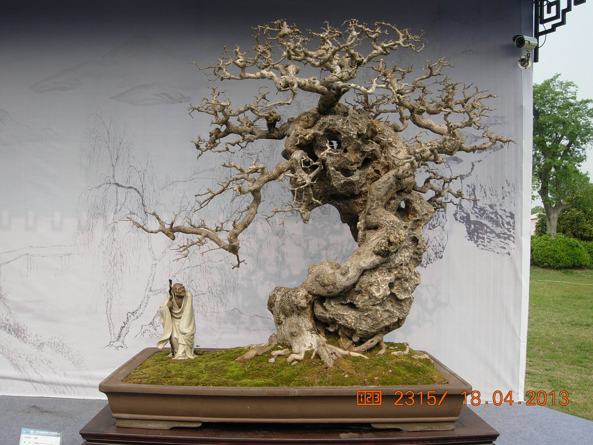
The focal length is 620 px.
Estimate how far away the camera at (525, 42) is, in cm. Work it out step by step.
Edges: (512, 39), (537, 44)
Physical size ≈ 14.8 cm
Size in pixels = √((537 − 512)² + (44 − 39)²) = 25 px
Distance from the camera = focal length × physical size / size in pixels = 620 × 14.8 / 25 = 367.0 cm
